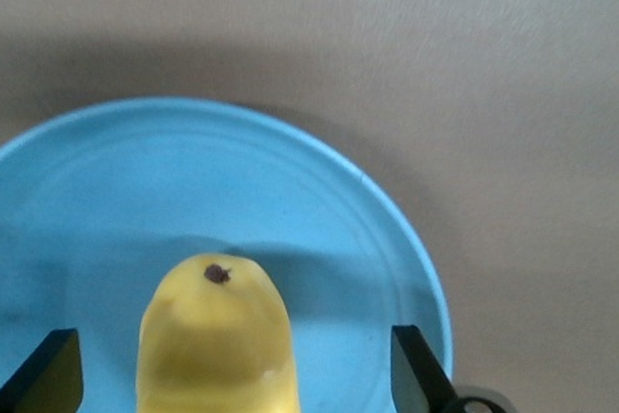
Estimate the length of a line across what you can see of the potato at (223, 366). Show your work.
True size ≈ 4.7 cm
Endpoints: (137, 366), (295, 366)
Size in the image = 295 - 137 = 158 px
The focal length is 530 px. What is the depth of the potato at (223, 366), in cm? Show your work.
Depth = focal length * true size / size in the image = 530 * 4.7 / 158 = 15.8 cm
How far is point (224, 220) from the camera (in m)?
0.19
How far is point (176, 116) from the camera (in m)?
0.18
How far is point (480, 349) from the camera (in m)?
0.21
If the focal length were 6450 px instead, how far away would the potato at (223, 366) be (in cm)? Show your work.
Depth = focal length * true size / size in the image = 6450 * 4.7 / 158 = 191.9 cm
